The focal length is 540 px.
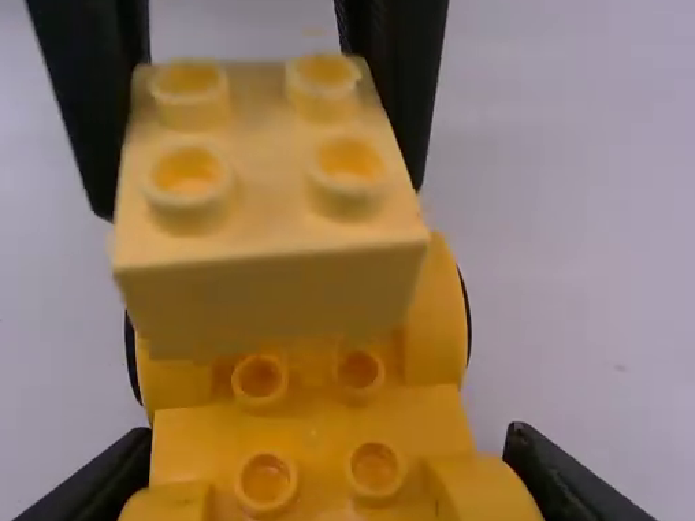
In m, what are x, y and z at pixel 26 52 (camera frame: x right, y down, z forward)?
(-0.119, -0.077, 0.192)

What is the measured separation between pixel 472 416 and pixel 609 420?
29mm

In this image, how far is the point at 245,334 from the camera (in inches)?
2.67

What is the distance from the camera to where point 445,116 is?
0.18m

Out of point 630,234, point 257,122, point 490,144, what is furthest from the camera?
point 490,144

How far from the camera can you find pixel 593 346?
124mm

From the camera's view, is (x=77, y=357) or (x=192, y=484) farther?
(x=77, y=357)

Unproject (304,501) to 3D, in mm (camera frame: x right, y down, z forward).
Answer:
(-6, 35, 78)

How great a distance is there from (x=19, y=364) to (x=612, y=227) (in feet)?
0.49

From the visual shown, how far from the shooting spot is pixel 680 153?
17.0cm

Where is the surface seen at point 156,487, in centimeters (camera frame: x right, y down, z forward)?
(-2.8, 3.3, 7.6)

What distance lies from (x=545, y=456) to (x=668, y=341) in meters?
0.07

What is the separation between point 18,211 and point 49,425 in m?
0.07

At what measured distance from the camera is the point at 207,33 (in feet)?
0.67

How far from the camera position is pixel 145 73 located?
6.9 centimetres

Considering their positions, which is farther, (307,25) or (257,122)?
(307,25)

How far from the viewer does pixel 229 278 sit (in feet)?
0.19

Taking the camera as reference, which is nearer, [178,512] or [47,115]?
[178,512]

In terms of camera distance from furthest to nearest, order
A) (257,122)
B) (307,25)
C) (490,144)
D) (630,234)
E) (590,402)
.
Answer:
1. (307,25)
2. (490,144)
3. (630,234)
4. (590,402)
5. (257,122)

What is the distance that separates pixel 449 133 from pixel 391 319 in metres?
0.12

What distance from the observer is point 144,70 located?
6.9cm

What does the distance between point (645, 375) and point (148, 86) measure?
0.12 m

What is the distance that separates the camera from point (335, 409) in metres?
0.09
